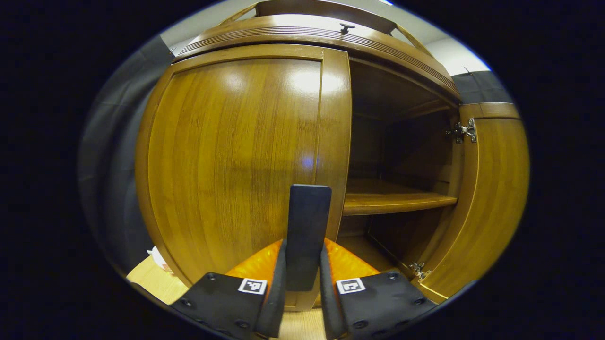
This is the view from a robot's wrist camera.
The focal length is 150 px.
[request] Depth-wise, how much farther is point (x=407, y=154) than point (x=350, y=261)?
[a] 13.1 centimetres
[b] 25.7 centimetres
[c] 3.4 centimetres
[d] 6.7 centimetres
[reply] b
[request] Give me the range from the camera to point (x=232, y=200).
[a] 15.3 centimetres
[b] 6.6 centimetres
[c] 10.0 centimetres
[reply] a
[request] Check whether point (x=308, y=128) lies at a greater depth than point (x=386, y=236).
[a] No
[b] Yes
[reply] a
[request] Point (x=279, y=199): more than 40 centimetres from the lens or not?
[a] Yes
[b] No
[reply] b
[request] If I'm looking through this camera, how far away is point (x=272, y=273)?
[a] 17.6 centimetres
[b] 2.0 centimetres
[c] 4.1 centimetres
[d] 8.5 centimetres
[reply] d
